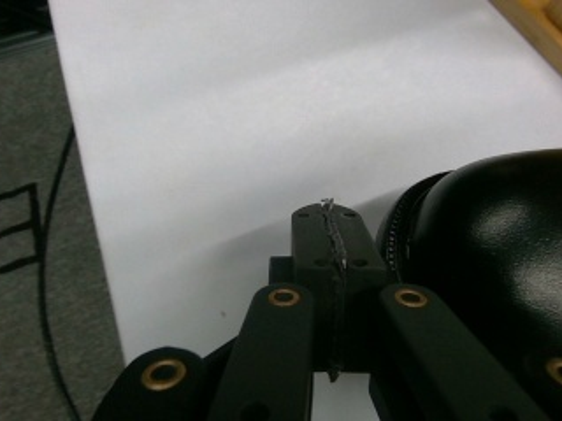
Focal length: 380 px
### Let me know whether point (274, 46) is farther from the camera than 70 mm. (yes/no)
yes

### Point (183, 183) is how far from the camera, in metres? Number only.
0.152

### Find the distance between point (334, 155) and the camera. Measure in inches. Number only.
6.1

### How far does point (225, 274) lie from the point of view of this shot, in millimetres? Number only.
137

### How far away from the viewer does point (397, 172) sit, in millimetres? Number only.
150

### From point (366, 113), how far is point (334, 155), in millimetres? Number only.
25

